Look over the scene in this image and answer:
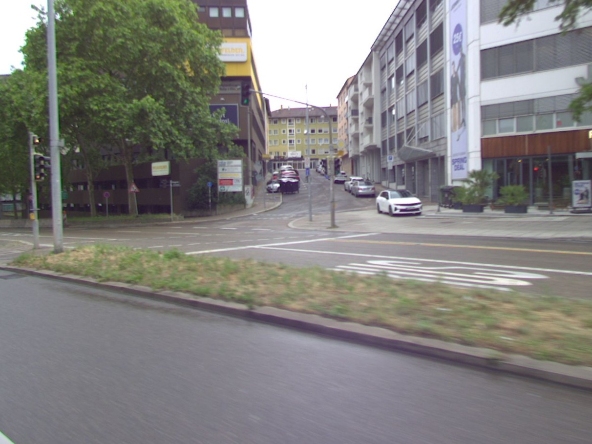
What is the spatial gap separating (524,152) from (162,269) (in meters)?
23.7

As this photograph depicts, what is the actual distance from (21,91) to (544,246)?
3964 centimetres

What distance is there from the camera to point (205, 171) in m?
43.6

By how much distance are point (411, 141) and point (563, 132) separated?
19576 millimetres

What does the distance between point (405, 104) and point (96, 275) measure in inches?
1589

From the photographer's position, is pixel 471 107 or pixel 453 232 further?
pixel 471 107

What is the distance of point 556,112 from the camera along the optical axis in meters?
25.6

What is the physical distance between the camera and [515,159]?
27470 millimetres

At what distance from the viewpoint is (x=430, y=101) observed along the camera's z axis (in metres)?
37.7

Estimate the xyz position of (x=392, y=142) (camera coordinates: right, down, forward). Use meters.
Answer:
(10.54, -8.38, 52.25)

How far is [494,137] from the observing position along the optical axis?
28.2 meters

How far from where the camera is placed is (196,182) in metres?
43.4

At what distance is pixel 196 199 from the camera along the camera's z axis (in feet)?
141

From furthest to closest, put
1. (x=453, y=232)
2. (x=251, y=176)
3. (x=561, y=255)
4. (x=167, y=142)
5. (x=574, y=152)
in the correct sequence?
(x=251, y=176), (x=167, y=142), (x=574, y=152), (x=453, y=232), (x=561, y=255)

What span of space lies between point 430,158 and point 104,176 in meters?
37.9

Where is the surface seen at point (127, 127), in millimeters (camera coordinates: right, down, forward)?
(-11171, -6136, 32926)

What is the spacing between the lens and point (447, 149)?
112ft

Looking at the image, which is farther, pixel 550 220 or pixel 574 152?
pixel 574 152

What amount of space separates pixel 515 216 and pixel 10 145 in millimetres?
40668

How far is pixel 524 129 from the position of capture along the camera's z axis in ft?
89.2

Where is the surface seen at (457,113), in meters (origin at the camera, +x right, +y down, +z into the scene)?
(10.78, -7.01, 31.48)

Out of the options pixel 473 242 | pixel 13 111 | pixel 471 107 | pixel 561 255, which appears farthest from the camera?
pixel 13 111

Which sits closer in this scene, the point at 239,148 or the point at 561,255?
the point at 561,255
